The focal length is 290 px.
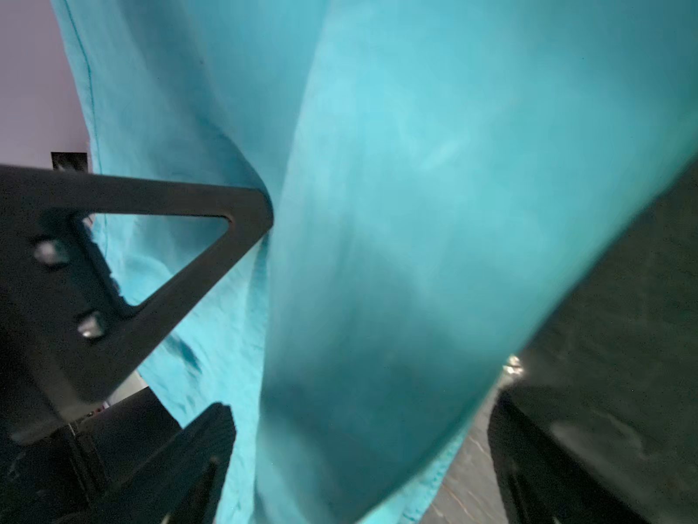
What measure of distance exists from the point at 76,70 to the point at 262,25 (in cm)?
13.7

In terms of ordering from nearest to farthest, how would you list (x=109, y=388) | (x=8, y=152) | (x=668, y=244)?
(x=668, y=244) → (x=109, y=388) → (x=8, y=152)

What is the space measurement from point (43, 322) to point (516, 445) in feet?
0.388

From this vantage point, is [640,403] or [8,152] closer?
[640,403]

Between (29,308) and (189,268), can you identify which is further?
(189,268)

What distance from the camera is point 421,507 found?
0.114 m

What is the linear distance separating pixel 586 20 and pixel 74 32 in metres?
0.203

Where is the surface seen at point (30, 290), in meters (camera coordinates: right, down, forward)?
(-0.073, 0.006, 0.068)

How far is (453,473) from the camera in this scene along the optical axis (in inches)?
4.09

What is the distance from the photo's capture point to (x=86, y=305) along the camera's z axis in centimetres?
7.8

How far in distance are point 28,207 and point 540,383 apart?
13.7cm

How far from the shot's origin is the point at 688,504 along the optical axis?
0.229 ft

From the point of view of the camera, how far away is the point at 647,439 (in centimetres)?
7.1

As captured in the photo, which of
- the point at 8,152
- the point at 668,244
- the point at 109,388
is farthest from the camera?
the point at 8,152

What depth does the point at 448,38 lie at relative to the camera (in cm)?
6.0

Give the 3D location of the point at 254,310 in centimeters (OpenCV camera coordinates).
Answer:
(-4.0, 1.9, 12.4)

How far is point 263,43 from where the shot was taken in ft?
0.277

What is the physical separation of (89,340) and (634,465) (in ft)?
0.473

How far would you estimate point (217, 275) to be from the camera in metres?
0.097

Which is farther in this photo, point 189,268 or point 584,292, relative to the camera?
point 189,268

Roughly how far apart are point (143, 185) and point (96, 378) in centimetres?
5.0

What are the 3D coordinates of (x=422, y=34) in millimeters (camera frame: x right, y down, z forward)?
(15, -45, 61)

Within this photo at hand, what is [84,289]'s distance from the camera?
3.07 inches
